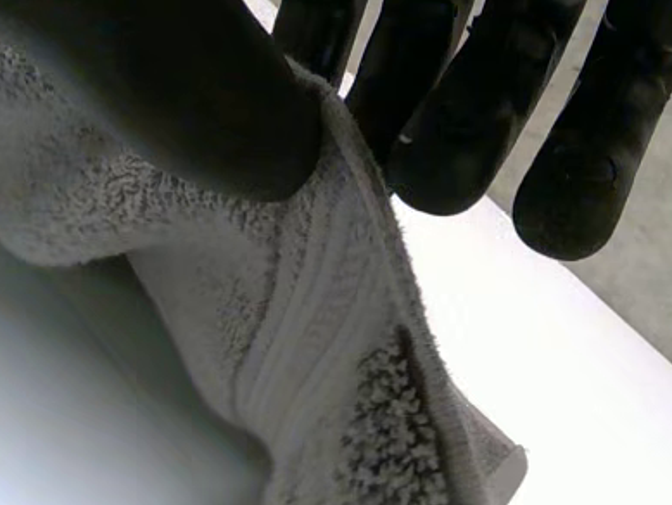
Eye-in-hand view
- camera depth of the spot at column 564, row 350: 61.2 cm
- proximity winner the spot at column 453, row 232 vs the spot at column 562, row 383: the spot at column 562, row 383
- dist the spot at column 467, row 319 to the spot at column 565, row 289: 16.9 cm
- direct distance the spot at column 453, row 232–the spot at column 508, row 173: 13.3 cm
